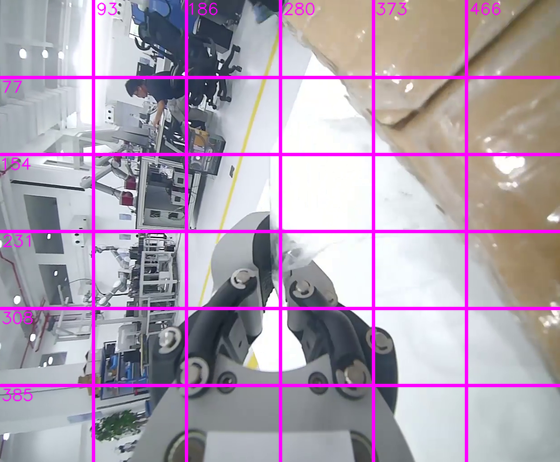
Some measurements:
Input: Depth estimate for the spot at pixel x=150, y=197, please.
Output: about 3.34 m
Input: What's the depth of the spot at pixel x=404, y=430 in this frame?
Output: about 0.20 m
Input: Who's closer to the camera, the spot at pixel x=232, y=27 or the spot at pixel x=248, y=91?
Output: the spot at pixel x=248, y=91
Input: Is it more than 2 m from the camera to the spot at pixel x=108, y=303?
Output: yes
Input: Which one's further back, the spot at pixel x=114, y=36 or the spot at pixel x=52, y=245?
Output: the spot at pixel x=52, y=245
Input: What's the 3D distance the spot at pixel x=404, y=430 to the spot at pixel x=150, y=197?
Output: about 3.91 m
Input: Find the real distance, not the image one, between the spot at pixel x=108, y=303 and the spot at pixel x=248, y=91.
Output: about 4.56 m
